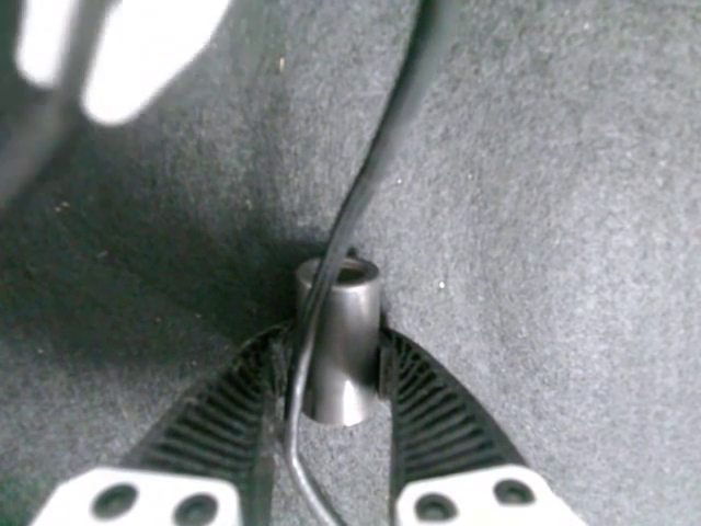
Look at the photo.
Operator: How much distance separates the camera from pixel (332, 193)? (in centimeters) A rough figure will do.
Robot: 10 cm
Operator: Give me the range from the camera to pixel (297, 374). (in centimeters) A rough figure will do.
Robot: 11 cm
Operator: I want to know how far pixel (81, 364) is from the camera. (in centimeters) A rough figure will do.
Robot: 12 cm
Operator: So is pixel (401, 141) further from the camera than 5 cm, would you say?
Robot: Yes
